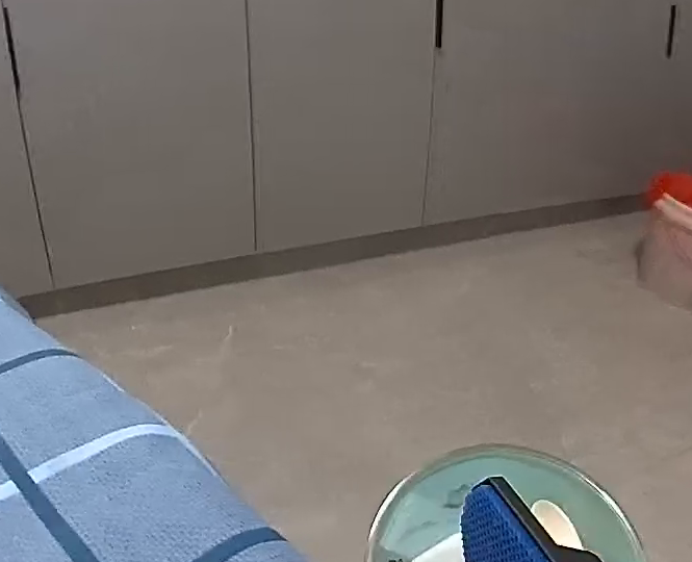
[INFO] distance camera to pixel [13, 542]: 27.8cm
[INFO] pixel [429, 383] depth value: 118.5cm
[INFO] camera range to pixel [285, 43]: 116.5cm
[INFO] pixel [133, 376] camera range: 113.7cm
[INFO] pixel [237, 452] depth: 100.6cm
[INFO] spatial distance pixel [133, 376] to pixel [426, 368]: 55.3cm
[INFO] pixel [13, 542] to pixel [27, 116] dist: 94.3cm
